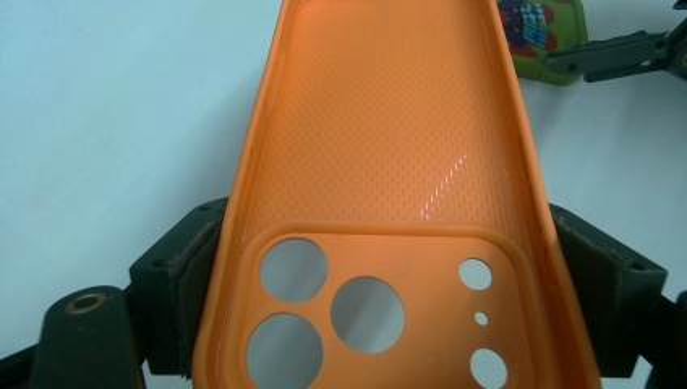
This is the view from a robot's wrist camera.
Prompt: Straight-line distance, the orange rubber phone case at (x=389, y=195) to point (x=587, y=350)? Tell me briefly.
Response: About 4.8cm apart.

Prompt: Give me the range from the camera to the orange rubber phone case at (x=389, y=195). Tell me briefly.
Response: Roughly 8.5cm from the viewpoint.

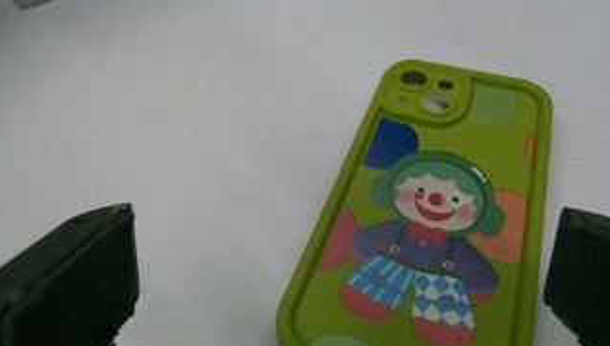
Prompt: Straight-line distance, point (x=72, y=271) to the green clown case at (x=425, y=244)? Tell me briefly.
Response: About 11.2cm apart.

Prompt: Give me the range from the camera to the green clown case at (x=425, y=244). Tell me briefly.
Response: Roughly 14.5cm from the viewpoint.

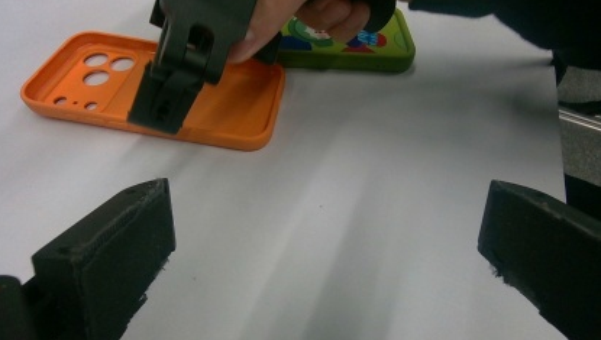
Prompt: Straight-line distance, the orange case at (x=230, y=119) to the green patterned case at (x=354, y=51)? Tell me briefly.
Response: About 10.6cm apart.

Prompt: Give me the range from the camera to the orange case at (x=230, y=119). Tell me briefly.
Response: Roughly 20.2cm from the viewpoint.

